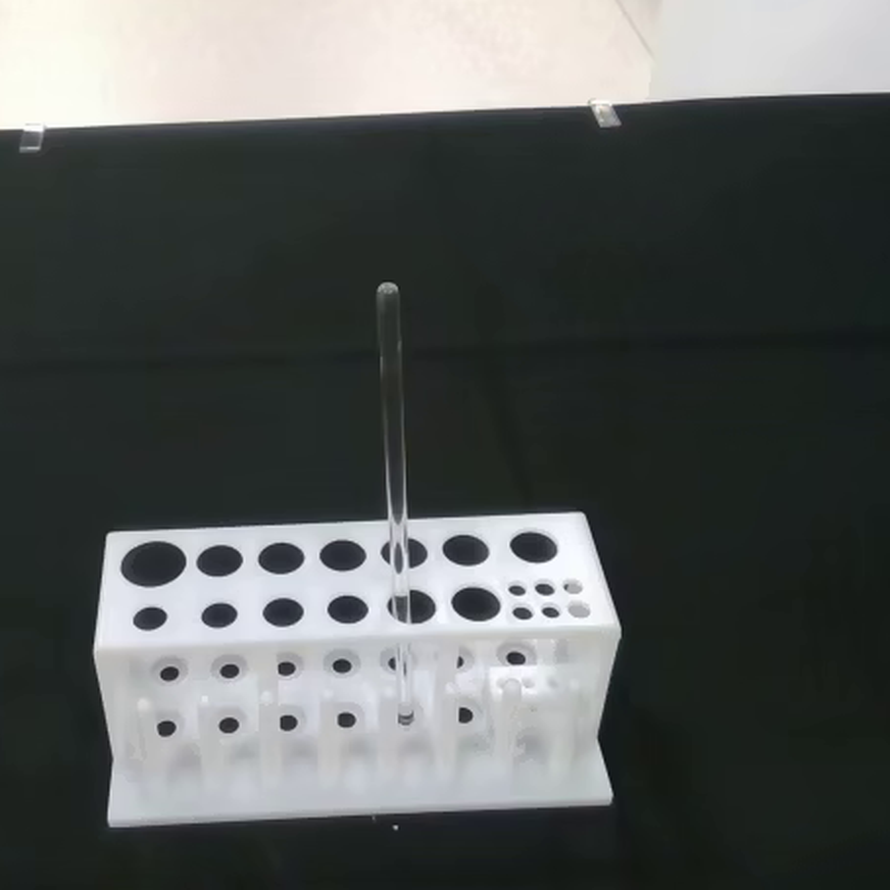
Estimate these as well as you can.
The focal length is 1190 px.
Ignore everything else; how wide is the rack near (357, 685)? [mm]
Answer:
Roughly 132 millimetres.
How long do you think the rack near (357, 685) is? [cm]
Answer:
Around 22.6 centimetres, longest side.
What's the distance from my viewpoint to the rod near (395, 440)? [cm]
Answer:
It's roughly 47.6 centimetres from the lens.
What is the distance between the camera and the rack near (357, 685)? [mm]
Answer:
549 millimetres.
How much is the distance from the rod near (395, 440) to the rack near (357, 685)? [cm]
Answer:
Roughly 13.5 centimetres in a straight line.
